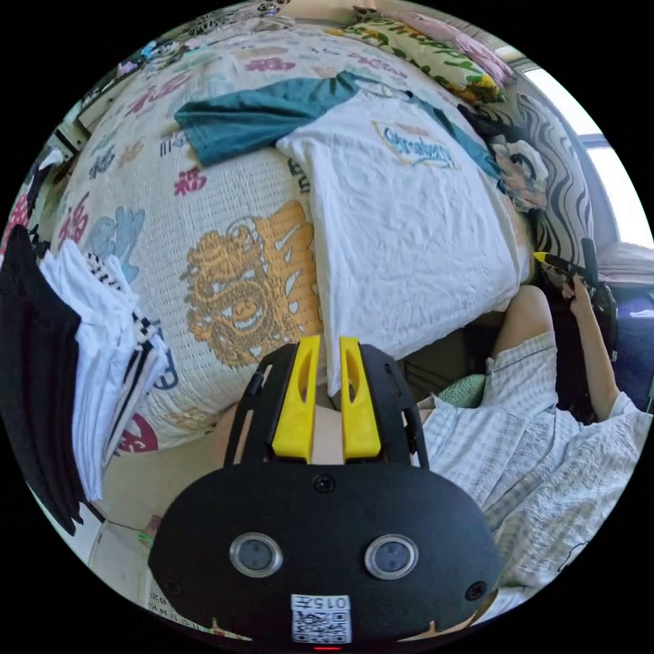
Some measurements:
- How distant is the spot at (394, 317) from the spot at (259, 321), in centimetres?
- I'd say 17.6cm.
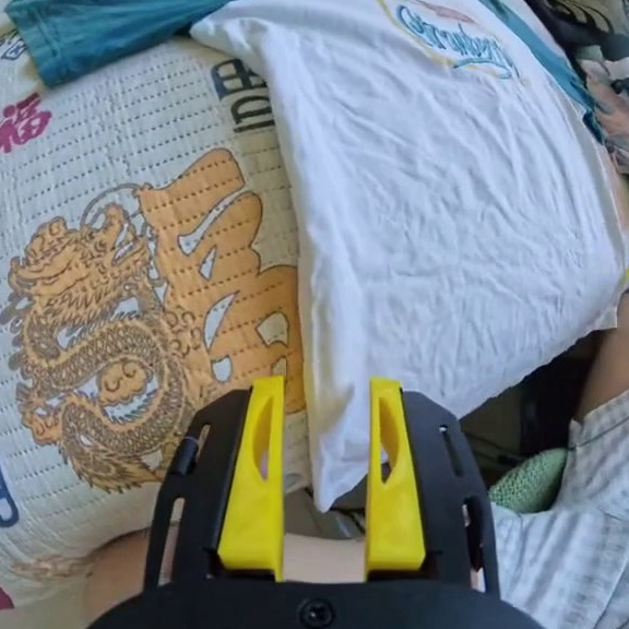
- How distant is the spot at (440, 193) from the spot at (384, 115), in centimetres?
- I'd say 7.2cm.
